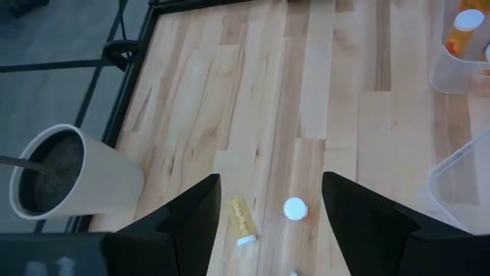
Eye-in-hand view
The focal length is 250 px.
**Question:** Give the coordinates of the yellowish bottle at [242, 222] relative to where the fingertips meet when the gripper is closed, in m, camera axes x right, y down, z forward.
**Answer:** (-0.018, 0.102, 0.258)

